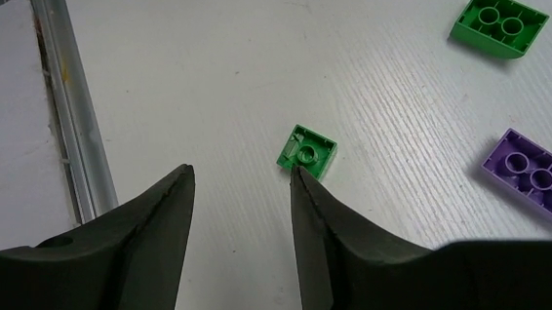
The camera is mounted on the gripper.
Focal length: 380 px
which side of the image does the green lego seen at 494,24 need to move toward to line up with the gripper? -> left
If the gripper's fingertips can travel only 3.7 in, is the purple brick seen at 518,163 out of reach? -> yes
